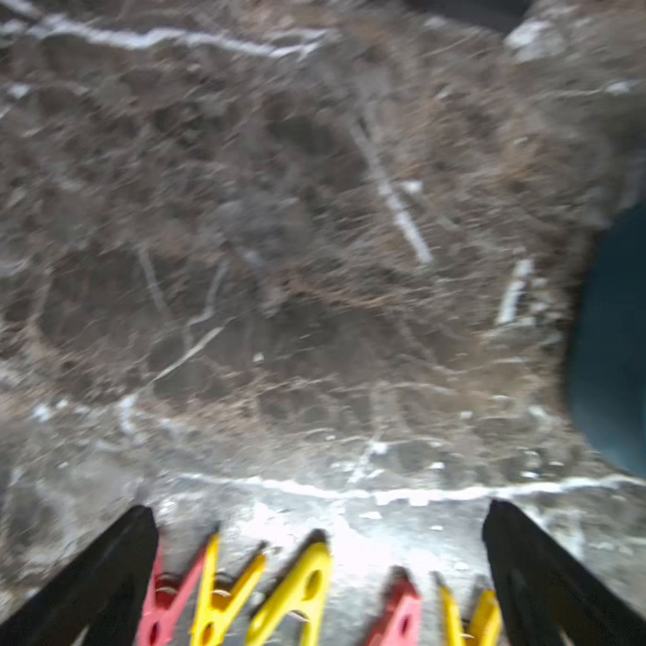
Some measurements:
Query: In the frame, is the red clothespin located at (164, 597) right or left of the jaws?
1) left
2) right
Result: 1
Query: Judging by the camera view, is the yellow clothespin located at (301, 593) farther away than 200mm from the gripper's fingertips, straight-line?
1) No
2) Yes
Result: 1
Query: Up or down: which image direction moves the gripper away from the red clothespin located at (164, 597)?
1) up
2) down
Result: 1
Query: Would a 80mm forward shift leave the gripper's fingertips short of the red clothespin located at (164, 597)?
1) Yes
2) No
Result: 2
